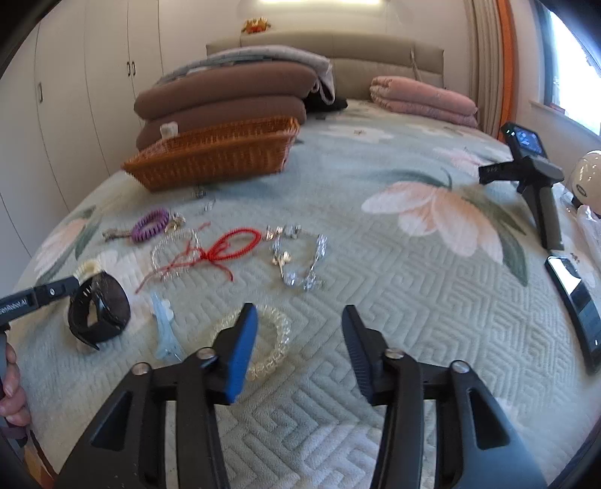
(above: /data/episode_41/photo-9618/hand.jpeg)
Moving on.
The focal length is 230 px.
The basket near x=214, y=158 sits 27.9 centimeters from the camera.
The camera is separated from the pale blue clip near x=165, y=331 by 13.4 centimeters.
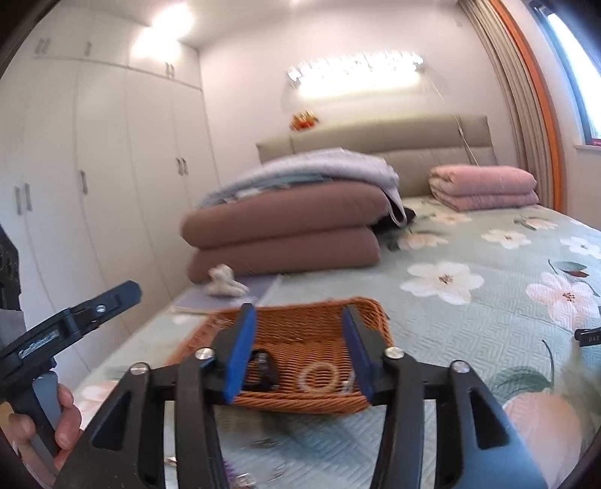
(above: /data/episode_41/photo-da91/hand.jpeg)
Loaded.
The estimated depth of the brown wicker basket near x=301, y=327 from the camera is 35.3 centimeters.
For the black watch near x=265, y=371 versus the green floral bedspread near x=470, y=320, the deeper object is the green floral bedspread.
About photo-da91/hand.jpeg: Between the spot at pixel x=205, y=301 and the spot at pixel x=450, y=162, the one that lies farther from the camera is the spot at pixel x=450, y=162.
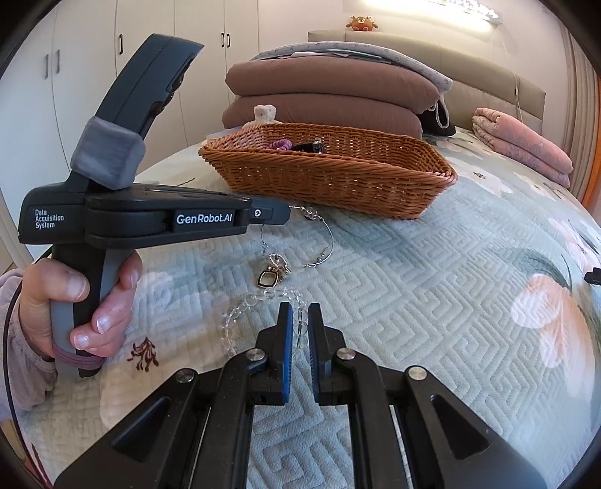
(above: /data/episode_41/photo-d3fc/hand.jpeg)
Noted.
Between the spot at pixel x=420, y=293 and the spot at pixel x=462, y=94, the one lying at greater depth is the spot at pixel x=462, y=94.
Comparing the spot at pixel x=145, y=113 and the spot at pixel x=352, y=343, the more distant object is the spot at pixel x=352, y=343.
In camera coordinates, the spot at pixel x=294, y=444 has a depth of 8.5 centimeters.
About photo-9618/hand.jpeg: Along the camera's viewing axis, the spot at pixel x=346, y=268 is 17.6 centimeters out.
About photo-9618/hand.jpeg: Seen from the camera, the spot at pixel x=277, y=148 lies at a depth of 28.2 centimeters.
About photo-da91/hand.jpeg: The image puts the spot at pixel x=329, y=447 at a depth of 17.4 centimeters.
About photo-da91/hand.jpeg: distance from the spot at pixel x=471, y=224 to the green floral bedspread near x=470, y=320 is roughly 63.2 centimeters
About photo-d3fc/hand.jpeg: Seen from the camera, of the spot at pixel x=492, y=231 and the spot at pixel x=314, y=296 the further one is the spot at pixel x=492, y=231.
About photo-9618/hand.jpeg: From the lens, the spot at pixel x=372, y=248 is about 19.2 centimeters away.
